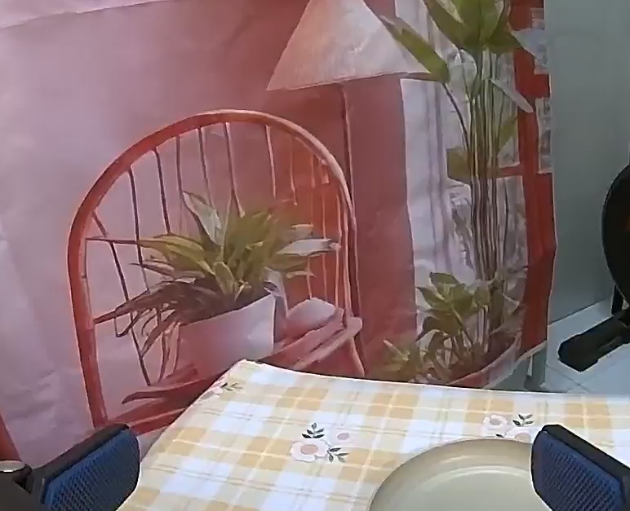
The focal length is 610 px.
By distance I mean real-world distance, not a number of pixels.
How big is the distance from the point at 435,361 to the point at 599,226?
3.026 ft

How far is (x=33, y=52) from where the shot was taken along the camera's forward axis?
22.29 inches

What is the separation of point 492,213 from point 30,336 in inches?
30.86

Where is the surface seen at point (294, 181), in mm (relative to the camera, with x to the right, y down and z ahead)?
(-28, -98, 803)

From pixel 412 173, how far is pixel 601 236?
1038 mm

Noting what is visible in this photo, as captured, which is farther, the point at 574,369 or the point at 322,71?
the point at 574,369

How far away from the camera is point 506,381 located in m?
1.192

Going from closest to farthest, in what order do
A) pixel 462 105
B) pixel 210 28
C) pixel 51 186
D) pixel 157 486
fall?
1. pixel 157 486
2. pixel 51 186
3. pixel 210 28
4. pixel 462 105

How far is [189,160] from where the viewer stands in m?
0.707

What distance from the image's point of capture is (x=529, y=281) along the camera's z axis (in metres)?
1.160

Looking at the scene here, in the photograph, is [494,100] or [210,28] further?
[494,100]

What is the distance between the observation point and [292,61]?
0.755m

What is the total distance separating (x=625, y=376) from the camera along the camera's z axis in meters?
1.412

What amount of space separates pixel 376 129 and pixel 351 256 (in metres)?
0.189

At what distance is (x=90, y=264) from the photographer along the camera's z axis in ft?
2.170

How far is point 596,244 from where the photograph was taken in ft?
5.540

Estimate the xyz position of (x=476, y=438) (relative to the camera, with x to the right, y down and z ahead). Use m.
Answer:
(0.148, 0.167, 0.526)
